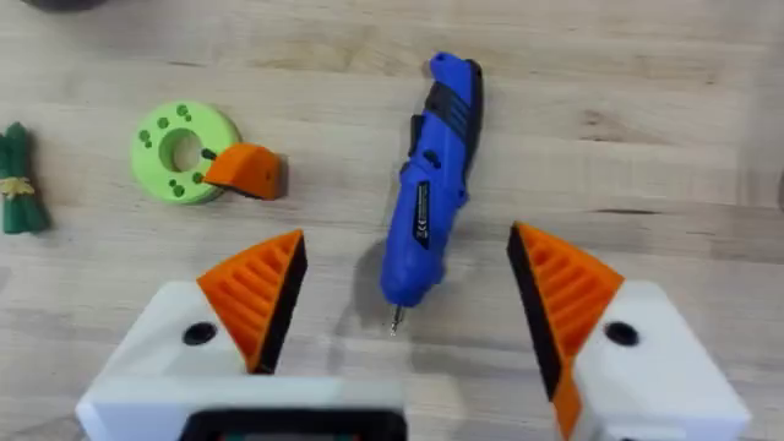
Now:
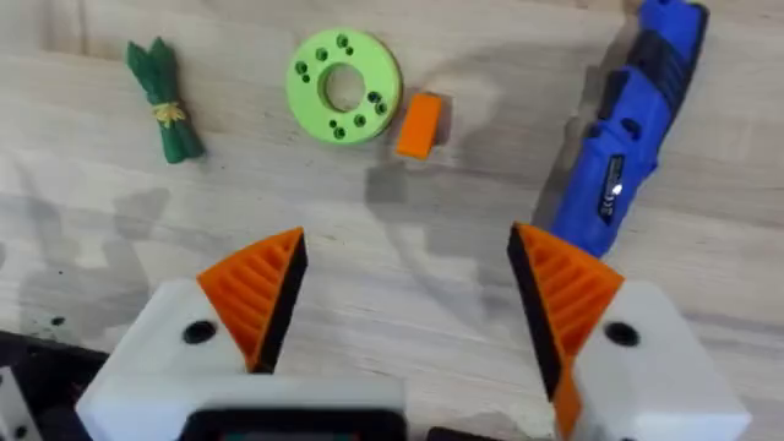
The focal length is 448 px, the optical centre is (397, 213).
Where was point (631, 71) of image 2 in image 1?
[427, 114]
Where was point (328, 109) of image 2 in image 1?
[169, 171]
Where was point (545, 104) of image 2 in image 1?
[370, 155]
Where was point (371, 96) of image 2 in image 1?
[204, 152]
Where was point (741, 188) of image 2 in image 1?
[555, 213]
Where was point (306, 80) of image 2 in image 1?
[149, 146]
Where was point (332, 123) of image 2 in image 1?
[172, 182]
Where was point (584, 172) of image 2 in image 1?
[400, 202]
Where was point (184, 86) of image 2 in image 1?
[39, 165]
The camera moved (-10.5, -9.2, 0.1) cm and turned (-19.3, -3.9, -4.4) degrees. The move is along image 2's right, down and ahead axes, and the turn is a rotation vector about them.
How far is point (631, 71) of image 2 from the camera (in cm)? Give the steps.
Same point in image 1: (427, 114)
Lens distortion: small
Without the rotation = (427, 114) rotated by (19.3, 3.9, 4.4) degrees = (480, -61)
Parallax in x = 480 - 631 = -151 px
Pixels from centre = 480 - 397 = 83 px
Depth = (focal length × move right - pixels from centre × move ahead) / parallax = (448 × (-10.5) - 83 × 0.1) / (-151) = (-4704 - 8.3) / (-151) = -4712.3 / (-151) = 31.2 cm
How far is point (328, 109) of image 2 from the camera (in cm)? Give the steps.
Same point in image 1: (169, 171)
Lens distortion: small
Without the rotation = (169, 171) rotated by (19.3, 3.9, 4.4) degrees = (196, -7)
Parallax in x = 196 - 328 = -132 px
Pixels from centre = 196 - 397 = -201 px
Depth = (focal length × move right - pixels from centre × move ahead) / parallax = (448 × (-10.5) - (-201) × 0.1) / (-132) = (-4704 - (-20.1)) / (-132) = -4683.9 / (-132) = 35.5 cm
